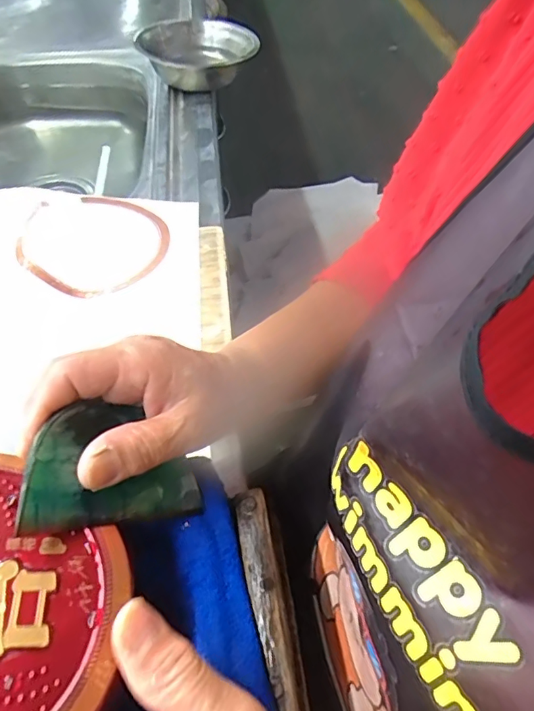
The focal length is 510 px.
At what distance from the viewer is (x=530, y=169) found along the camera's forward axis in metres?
0.206

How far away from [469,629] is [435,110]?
0.278 meters

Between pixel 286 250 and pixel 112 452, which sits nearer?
pixel 112 452

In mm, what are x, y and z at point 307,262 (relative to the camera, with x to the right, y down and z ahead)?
(99, -228, 1240)

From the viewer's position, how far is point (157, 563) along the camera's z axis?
248 mm

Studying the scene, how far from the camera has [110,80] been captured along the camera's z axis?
80.6 cm

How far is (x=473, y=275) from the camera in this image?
8.68 inches

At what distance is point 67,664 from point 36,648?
1.3 cm

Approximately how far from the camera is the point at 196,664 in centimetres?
18.3

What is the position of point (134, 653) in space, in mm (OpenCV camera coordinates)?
(-47, 106, 180)

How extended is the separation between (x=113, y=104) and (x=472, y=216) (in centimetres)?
76.2

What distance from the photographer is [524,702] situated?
0.164m

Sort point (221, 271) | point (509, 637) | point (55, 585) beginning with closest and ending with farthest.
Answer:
1. point (509, 637)
2. point (55, 585)
3. point (221, 271)

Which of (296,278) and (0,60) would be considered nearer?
(0,60)

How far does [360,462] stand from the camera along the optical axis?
8.76 inches

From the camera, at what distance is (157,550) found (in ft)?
0.828

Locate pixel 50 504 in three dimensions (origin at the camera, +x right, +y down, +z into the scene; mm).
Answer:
(-89, 62, 208)

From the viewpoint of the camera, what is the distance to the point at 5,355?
71.2 centimetres

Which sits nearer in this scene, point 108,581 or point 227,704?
point 227,704

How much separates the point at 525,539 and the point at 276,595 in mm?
136

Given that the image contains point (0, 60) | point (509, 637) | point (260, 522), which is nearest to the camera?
point (509, 637)

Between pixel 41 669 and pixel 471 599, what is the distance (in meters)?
0.157

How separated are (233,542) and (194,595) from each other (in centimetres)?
3.3
